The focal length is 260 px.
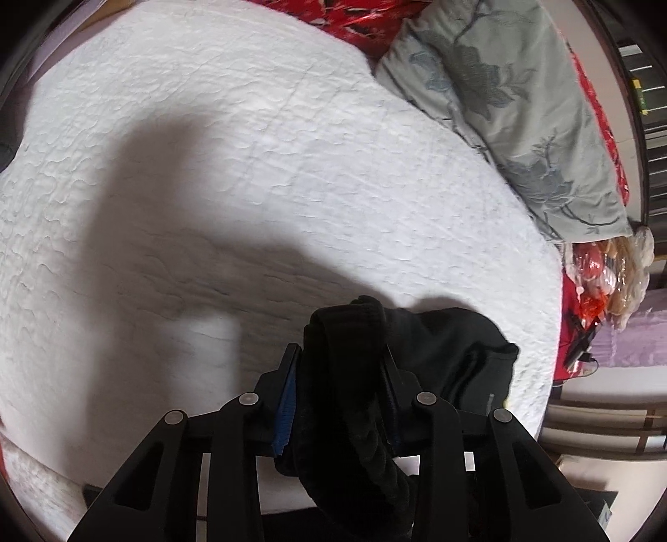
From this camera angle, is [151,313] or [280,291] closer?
[151,313]

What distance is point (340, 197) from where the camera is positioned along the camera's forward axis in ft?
0.715

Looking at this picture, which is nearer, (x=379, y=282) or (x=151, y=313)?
(x=151, y=313)

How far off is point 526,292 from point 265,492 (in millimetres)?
515

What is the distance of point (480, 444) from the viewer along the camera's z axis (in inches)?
2.36

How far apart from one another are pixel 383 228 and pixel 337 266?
0.064 m

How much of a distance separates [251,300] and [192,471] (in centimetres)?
13.2

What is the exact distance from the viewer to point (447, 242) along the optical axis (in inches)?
10.99

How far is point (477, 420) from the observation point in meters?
0.067

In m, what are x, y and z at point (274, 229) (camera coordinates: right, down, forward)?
(-0.047, -0.041, 0.187)

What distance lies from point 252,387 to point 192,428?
0.367ft

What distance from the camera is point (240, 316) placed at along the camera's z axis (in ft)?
0.560

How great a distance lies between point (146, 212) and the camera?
141mm

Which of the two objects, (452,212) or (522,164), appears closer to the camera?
(452,212)

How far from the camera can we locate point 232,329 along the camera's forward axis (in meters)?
0.167

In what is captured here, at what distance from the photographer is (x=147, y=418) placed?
0.130 metres

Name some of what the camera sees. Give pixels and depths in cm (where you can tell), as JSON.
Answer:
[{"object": "pants", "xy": [354, 375]}, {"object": "white bed", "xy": [250, 167], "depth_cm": 18.2}, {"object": "grey flower pillow", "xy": [512, 117], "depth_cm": 26.4}]

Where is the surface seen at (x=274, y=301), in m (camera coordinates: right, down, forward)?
(-0.046, 0.012, 0.183)
